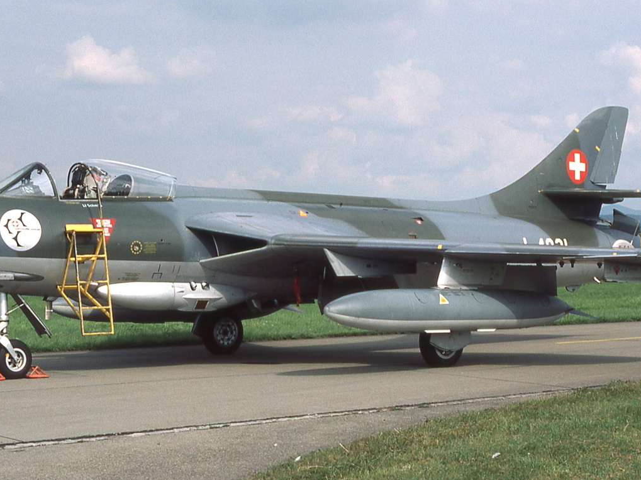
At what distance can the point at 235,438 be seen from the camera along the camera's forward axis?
26.8 ft

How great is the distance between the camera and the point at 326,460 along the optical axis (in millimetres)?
6925

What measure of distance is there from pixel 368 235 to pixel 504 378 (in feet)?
14.0

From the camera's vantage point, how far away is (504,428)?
26.2 ft

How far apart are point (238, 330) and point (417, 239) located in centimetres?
365

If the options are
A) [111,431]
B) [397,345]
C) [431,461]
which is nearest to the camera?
[431,461]

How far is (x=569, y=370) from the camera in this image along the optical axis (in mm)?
13279

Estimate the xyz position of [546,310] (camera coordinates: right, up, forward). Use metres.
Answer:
(3.52, -1.10, 14.34)

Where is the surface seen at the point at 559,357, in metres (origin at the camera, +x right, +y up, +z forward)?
(3.94, -1.94, 15.20)

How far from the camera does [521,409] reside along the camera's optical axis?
9.10 m

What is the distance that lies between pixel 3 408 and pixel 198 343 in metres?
8.35

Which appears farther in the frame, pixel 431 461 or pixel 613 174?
pixel 613 174

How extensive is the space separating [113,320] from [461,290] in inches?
226

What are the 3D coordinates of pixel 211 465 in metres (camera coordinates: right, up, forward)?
(-0.84, -1.74, 7.09)

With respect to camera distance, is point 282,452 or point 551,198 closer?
point 282,452

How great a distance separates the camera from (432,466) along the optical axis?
6.52 metres

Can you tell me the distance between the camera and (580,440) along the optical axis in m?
7.25

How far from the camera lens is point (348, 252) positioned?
45.7 feet

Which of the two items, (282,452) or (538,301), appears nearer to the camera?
(282,452)

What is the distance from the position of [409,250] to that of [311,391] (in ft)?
10.7

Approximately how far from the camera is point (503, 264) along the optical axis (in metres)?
14.5

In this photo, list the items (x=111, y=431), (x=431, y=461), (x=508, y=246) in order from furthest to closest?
(x=508, y=246) > (x=111, y=431) > (x=431, y=461)

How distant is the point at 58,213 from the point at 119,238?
0.94 metres
